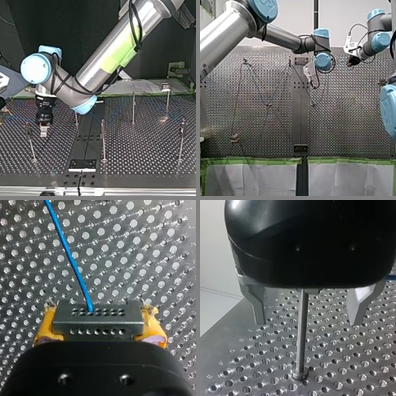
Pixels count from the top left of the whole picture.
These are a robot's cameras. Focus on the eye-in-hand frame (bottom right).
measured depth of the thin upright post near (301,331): 22.4 centimetres
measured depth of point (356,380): 25.6 centimetres
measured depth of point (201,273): 163.4 centimetres
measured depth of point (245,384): 24.4 centimetres
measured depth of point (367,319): 34.5 centimetres
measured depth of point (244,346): 28.9 centimetres
